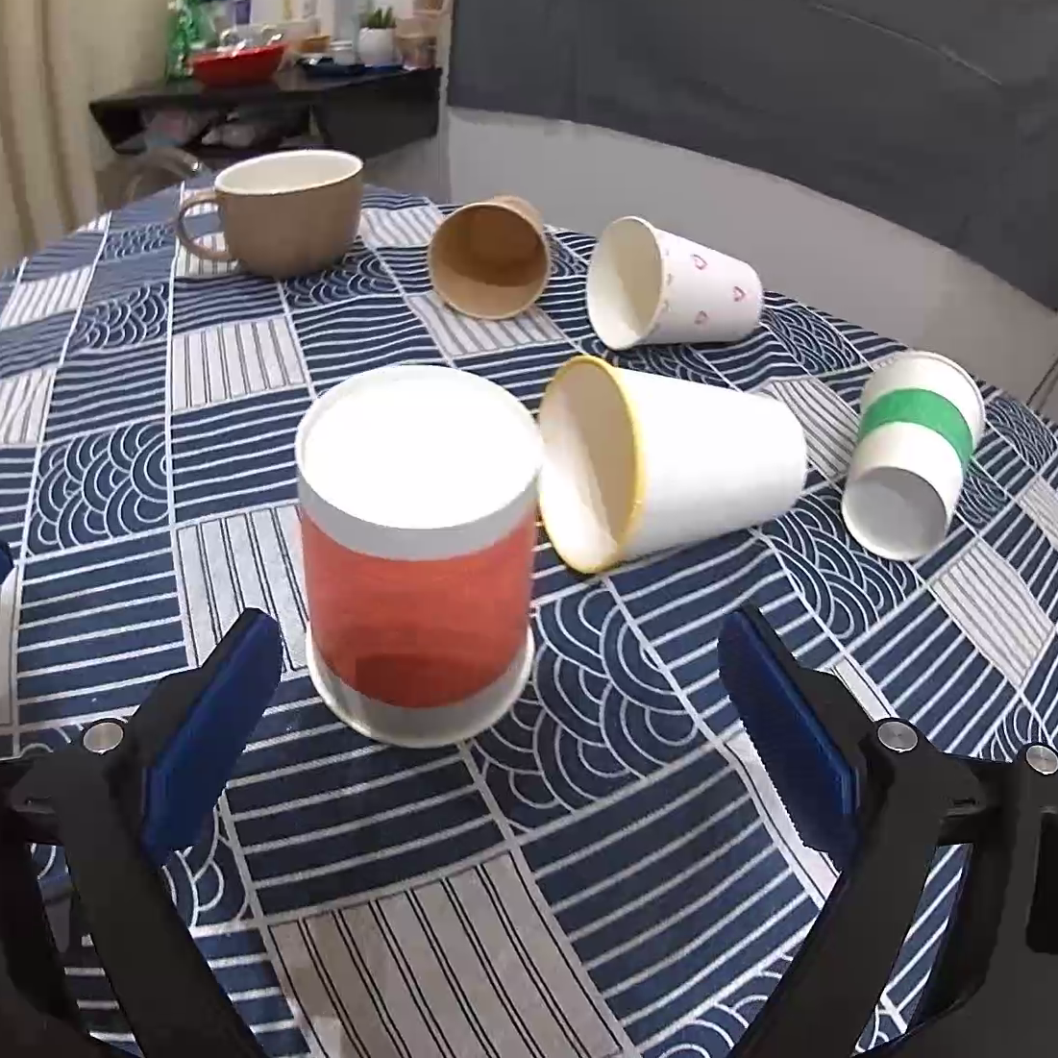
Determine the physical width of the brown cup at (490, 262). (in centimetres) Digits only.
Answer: 7.2
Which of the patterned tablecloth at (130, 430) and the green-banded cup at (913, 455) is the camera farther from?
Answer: patterned tablecloth
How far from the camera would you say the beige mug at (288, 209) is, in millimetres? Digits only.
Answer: 321
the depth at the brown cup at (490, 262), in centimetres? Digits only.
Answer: 35.3
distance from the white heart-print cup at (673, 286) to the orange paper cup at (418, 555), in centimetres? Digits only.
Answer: 23.0
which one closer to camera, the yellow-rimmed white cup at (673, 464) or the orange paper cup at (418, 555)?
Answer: orange paper cup
